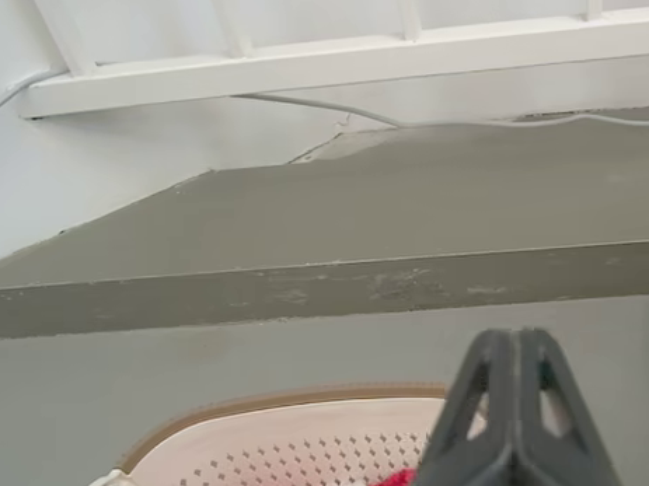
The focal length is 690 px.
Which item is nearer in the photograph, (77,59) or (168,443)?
(168,443)

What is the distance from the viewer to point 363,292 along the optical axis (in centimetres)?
78.3

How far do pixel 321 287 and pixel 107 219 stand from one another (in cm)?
35.0

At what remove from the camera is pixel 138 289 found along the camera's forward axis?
0.858 metres

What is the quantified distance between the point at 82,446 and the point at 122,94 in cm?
39.2

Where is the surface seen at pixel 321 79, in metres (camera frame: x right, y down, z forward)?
(0.003, -0.181, 0.795)

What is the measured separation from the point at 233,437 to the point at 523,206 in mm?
418

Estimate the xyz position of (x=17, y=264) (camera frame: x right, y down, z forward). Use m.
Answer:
(-0.366, 0.028, 0.949)

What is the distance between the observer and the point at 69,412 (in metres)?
0.803

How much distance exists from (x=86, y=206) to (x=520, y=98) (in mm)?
605

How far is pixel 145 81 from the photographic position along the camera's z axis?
2.798 feet

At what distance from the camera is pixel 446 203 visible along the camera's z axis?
81.6 cm

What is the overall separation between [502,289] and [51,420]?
50.3cm

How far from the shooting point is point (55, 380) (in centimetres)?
85.5

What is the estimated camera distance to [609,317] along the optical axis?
67.6 cm

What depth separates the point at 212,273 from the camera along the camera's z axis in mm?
820

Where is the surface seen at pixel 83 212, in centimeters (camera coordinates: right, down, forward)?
(-30.2, -3.8, 99.2)

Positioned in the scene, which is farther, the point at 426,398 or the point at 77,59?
the point at 77,59

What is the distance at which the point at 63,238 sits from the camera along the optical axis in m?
0.980

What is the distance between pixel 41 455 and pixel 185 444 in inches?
11.46

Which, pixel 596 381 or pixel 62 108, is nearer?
pixel 596 381
